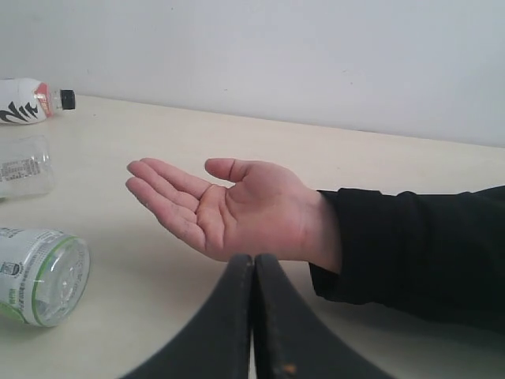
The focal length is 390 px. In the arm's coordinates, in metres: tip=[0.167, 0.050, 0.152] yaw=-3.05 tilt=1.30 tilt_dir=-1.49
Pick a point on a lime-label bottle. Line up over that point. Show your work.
Lime-label bottle: at (43, 275)
Going straight down, the gripper lands: below the picture
Offset right in the picture ~ -0.135 m
Offset up in the picture ~ 0.099 m
Picture right, in the arm's axes = (cos(yaw), sin(yaw)) = (cos(-3.05), sin(-3.05)) = (-0.996, -0.091)
Picture up, in the arm's axes = (-sin(yaw), cos(yaw)) = (0.091, -0.996)
Move = offset right * picture right + offset up * picture up = -0.135 * (-0.996, -0.091) + 0.099 * (0.091, -0.996) = (0.143, -0.086) m
Goal = tip + move = (0.167, 0.050) + (0.143, -0.086) = (0.310, -0.036) m
Length of the move = sqrt(0.143**2 + (-0.086)**2) = 0.167 m
Already lined up (within 0.02 m)? 0.167 >= 0.02, so no
